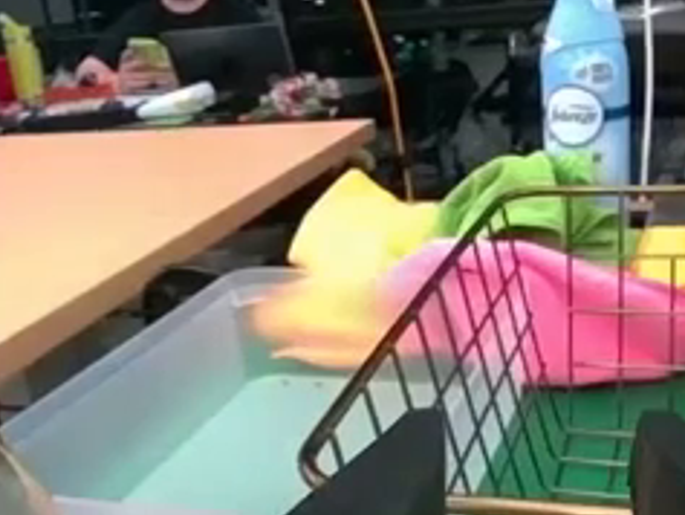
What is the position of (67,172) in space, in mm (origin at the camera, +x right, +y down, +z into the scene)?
(-330, -102, 1179)

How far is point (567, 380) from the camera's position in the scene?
1.692ft

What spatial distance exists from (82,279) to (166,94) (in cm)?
178.8

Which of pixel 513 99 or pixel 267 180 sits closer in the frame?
pixel 267 180

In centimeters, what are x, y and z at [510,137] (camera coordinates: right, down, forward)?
(64.1, -45.2, 352.8)

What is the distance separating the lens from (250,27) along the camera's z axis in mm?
2429

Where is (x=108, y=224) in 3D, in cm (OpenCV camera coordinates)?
(-21.9, -3.0, 91.4)

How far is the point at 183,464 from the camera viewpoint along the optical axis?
49.6 centimetres

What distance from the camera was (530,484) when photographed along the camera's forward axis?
0.431m

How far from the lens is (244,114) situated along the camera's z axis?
7.118ft

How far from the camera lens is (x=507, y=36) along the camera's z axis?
11.307 ft

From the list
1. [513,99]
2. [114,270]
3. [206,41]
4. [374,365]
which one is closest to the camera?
[374,365]

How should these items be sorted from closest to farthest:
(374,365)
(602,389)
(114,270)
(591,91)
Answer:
1. (374,365)
2. (602,389)
3. (591,91)
4. (114,270)

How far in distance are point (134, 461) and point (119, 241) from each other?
39.1cm

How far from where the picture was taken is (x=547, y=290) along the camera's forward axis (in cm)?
50.4

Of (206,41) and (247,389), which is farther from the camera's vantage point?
(206,41)

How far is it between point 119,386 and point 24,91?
8.318ft

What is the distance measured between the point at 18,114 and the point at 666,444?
252.9cm

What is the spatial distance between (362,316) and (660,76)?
0.664 meters

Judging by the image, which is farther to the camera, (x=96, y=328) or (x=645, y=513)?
(x=96, y=328)

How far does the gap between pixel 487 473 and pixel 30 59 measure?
107.03 inches

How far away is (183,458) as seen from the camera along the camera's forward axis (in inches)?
19.79

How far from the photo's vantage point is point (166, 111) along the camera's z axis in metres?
2.194
